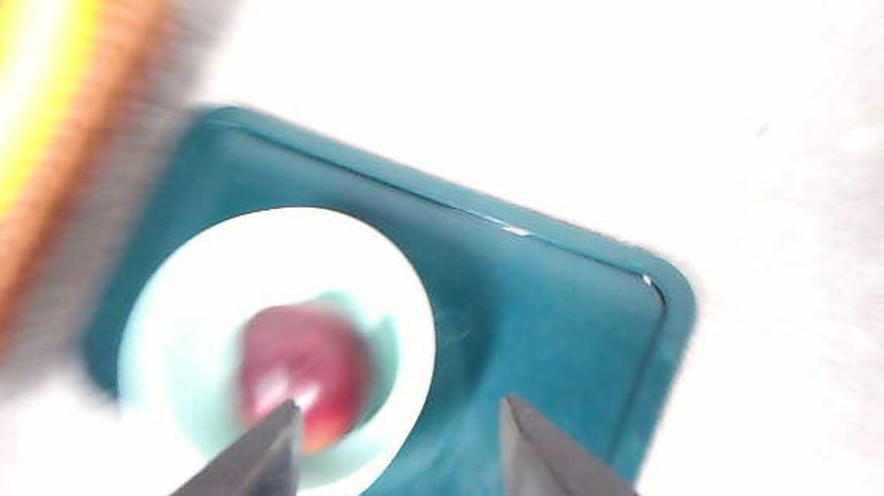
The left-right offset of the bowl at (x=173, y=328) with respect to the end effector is 95 millimetres to the left.
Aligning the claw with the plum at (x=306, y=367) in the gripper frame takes 36 millimetres to the left and 68 millimetres down.
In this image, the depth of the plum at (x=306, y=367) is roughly 272 millimetres.
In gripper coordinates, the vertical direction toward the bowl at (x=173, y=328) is down.
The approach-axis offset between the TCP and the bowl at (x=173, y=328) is 161 millimetres.
